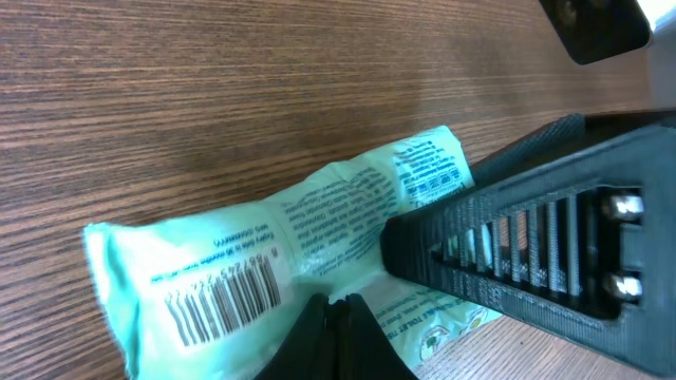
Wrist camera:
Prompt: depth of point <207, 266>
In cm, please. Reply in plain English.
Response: The z-distance from the camera to point <207, 266> is 9.3 cm.

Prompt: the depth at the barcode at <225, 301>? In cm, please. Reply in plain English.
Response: The range from the camera to the barcode at <225, 301> is 9.4 cm.

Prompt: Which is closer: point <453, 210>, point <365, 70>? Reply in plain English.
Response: Depth-wise, of point <453, 210> and point <365, 70>, the nearer is point <453, 210>.

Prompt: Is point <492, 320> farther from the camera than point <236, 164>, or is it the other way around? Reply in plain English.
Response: Of the two, point <492, 320> and point <236, 164>, the farther is point <492, 320>.

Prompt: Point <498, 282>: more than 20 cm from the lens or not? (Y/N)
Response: N.

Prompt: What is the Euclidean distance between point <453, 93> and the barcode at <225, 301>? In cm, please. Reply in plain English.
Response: Measured point to point, point <453, 93> and the barcode at <225, 301> are 14.5 cm apart.

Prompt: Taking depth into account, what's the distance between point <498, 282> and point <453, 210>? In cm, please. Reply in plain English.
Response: Taking depth into account, point <498, 282> and point <453, 210> are 2.3 cm apart.

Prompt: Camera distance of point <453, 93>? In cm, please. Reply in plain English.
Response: Measured from the camera, point <453, 93> is 17.5 cm away.

